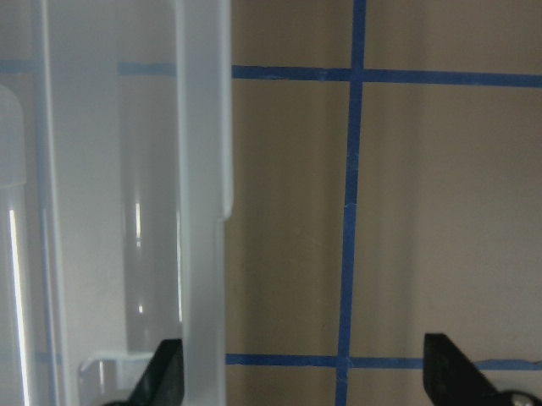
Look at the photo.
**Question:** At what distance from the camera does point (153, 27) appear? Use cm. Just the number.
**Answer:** 30.5

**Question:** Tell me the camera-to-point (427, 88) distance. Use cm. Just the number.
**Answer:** 31.1

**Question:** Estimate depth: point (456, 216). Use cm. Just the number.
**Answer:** 32.4

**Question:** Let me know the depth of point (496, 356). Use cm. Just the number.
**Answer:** 34.0

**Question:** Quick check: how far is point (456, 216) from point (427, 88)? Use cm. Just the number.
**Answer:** 10.6

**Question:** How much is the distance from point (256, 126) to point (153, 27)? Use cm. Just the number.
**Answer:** 10.9

